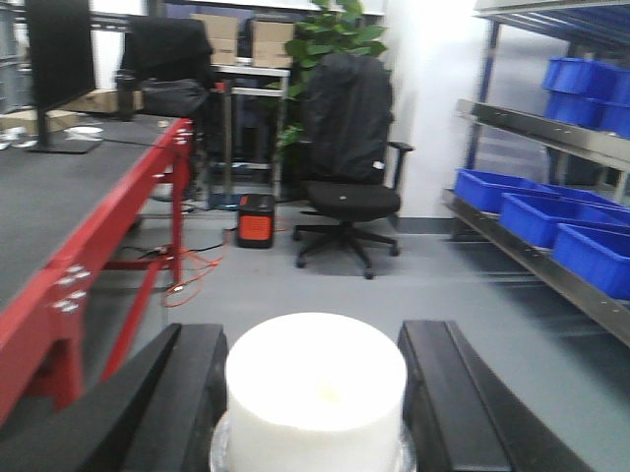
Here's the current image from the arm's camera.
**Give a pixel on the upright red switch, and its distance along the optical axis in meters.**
No upright red switch visible.

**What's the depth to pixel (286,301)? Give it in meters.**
2.50 m.

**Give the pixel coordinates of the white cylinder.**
(315,388)

